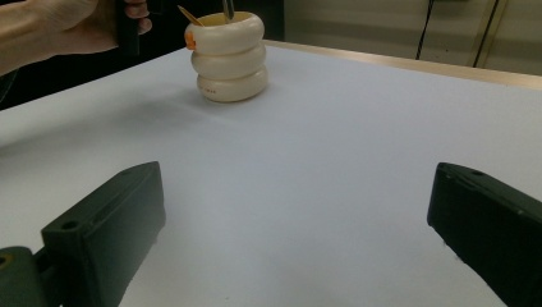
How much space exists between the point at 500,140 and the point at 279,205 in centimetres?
21.8

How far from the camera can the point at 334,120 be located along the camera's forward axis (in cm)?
31.6

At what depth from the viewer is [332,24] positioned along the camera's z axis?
153.7cm

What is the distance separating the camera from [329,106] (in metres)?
0.345

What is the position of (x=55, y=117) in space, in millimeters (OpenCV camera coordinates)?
(-317, -53, 407)

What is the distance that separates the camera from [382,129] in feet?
0.959

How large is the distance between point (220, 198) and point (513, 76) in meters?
0.455

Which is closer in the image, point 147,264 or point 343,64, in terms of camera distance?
point 147,264

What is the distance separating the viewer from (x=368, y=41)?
57.69 inches

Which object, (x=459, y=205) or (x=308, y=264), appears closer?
(x=459, y=205)

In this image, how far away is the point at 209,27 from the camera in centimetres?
32.6

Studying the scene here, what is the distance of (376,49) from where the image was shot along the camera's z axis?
1.461 metres

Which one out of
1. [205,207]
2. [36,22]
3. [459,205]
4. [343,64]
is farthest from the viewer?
[343,64]

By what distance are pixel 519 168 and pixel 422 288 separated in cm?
14.9

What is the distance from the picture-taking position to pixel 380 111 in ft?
1.058

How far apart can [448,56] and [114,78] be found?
1394 mm

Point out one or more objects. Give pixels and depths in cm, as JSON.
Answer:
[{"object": "holder cup", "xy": [226, 58], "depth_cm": 34.2}]

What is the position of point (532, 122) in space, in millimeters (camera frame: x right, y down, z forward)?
(260, -30, 274)
